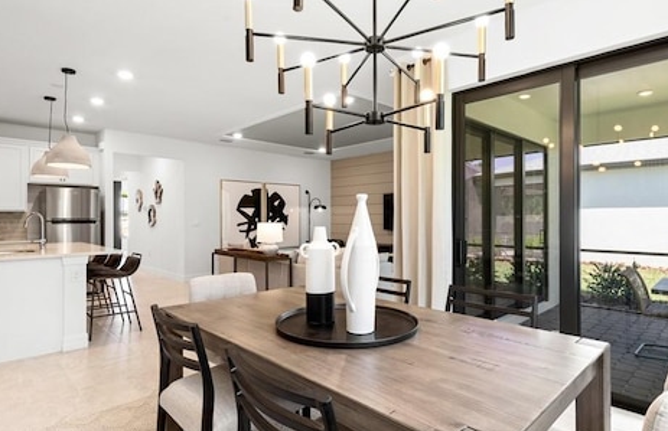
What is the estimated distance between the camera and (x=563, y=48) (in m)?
2.67

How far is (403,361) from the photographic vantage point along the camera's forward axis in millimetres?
1366

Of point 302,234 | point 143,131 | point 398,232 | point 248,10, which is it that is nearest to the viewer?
point 248,10

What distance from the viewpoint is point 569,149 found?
2.73 meters

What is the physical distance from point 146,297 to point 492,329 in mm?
5688

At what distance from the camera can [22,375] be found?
124 inches

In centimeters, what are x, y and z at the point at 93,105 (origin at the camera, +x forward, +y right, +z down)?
(513, -306, -138)

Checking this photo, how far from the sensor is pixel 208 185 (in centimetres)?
766

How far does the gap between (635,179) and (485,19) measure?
178cm

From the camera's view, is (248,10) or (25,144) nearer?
(248,10)

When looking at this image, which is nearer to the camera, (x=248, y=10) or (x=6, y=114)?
(x=248, y=10)

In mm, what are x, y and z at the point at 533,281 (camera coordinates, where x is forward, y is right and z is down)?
(3078, 1551, 521)

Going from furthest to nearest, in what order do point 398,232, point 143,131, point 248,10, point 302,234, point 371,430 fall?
1. point 302,234
2. point 143,131
3. point 398,232
4. point 248,10
5. point 371,430

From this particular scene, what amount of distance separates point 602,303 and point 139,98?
201 inches

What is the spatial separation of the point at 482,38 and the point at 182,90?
372cm

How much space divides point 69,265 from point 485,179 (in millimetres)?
3889

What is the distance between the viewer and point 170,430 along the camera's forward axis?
2.10m

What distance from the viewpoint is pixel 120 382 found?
301 cm

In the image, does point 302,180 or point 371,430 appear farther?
point 302,180

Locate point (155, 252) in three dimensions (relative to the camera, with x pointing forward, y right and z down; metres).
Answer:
(8.61, -3.86, 0.82)

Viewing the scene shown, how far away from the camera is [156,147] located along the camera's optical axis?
6932 mm

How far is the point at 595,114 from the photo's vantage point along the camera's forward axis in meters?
2.74

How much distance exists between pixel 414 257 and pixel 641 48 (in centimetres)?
208
